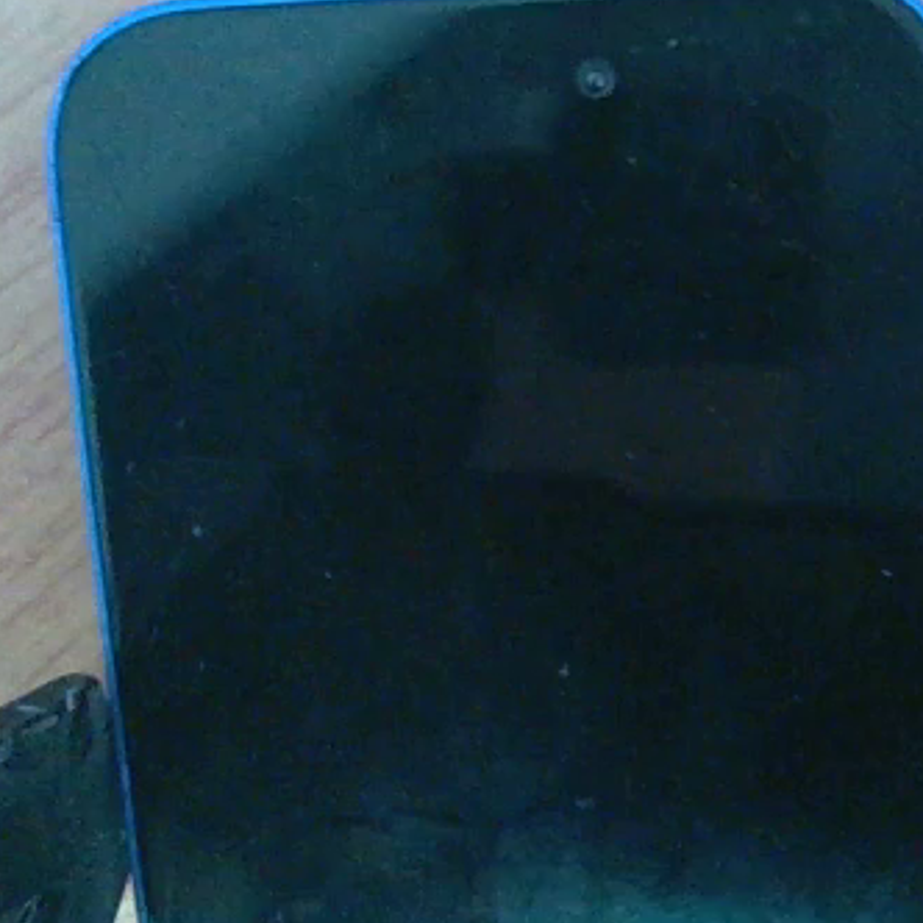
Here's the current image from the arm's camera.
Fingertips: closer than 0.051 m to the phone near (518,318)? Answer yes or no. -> yes
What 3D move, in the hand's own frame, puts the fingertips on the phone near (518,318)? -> left: 0.009 m, up: 0.036 m and forward: 0.009 m
